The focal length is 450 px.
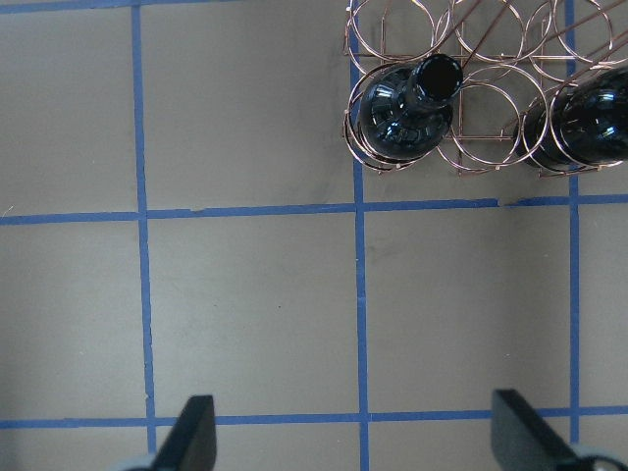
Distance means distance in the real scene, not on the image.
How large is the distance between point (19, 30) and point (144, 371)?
41.1 cm

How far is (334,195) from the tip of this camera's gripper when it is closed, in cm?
36.1

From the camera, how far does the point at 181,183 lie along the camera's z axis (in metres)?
0.51

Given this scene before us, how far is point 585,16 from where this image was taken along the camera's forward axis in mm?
493

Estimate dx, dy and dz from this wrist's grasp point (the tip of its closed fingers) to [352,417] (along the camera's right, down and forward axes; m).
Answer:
(0.026, 0.150, 0.356)

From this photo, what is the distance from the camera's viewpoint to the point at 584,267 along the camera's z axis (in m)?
0.50

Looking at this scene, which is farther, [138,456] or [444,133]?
[138,456]

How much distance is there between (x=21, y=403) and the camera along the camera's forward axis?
20.65 inches

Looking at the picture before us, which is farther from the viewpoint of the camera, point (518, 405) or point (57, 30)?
point (57, 30)

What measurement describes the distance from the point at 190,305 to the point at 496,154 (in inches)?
14.99

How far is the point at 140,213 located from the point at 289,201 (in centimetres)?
16.9

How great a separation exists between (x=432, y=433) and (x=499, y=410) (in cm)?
42.1

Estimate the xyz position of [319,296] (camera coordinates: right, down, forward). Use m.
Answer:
(-0.001, 0.072, 0.511)

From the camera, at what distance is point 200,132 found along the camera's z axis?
0.51 m

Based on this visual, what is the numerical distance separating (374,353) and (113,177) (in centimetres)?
35.6

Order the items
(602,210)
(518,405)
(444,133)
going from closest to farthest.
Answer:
1. (518,405)
2. (444,133)
3. (602,210)

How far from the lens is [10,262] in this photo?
1.699ft

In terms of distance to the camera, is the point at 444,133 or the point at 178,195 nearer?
the point at 444,133

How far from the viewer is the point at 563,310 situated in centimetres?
50.5

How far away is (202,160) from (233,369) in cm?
23.9

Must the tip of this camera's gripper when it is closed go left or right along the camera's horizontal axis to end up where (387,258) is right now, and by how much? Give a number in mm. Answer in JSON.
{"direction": "right", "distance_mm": 64}

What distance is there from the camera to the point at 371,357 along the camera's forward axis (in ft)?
1.68

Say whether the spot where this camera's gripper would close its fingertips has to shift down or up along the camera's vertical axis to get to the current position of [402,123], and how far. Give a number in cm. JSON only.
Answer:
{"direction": "up", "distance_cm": 13.8}

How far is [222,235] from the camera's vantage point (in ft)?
1.68

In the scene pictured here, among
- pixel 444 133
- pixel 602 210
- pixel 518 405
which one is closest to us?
pixel 518 405

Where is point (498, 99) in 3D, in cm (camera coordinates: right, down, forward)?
(19.7, -14.6, 49.8)

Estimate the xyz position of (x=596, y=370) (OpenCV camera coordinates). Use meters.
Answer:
(0.310, 0.155, 0.507)
